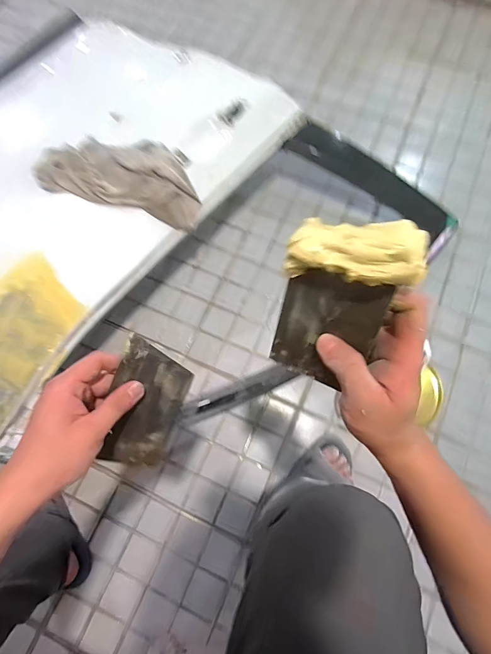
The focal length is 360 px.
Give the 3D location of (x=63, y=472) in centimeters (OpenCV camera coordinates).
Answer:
(-15.1, 12.1, 29.7)

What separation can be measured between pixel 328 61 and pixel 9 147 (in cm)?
115.1

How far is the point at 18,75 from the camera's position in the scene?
3.862 ft

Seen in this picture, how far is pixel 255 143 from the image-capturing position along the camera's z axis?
897 mm

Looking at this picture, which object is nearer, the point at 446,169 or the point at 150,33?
the point at 446,169

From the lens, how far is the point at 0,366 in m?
0.747

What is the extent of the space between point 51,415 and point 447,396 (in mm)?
889

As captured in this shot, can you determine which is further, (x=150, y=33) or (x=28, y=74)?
(x=150, y=33)

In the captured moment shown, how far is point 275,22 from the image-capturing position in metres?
1.340

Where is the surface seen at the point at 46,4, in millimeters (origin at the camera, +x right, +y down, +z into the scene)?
(-759, -1230, 1365)

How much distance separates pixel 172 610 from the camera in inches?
29.65

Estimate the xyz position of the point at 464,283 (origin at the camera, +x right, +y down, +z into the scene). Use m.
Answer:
(0.581, -0.116, 0.948)

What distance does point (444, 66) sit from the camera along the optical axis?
4.097ft

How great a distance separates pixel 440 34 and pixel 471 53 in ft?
0.437

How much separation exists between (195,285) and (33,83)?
93.0 centimetres

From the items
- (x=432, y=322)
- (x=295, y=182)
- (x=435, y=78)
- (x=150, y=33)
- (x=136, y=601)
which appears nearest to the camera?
(x=136, y=601)

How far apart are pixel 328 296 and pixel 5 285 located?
757 mm

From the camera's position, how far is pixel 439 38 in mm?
1297

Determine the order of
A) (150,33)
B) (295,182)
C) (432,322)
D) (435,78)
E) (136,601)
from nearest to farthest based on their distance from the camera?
(136,601), (432,322), (295,182), (435,78), (150,33)

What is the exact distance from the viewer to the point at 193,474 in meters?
0.830

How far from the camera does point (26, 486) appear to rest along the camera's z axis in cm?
28.1

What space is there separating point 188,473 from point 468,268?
0.899m

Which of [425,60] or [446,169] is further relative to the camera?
[425,60]
